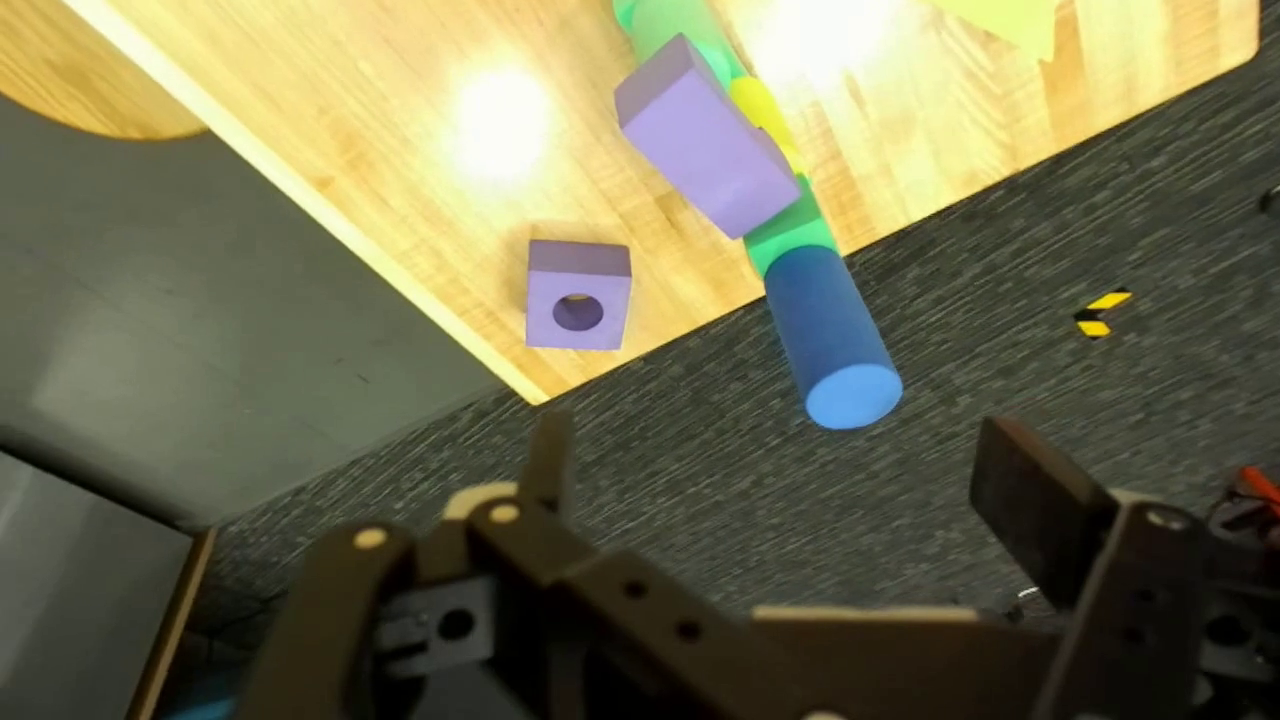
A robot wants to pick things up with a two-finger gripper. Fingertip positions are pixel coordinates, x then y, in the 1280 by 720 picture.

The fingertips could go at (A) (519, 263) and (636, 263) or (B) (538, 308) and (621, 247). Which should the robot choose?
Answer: A

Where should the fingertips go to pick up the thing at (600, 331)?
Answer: [[520, 278], [635, 279]]

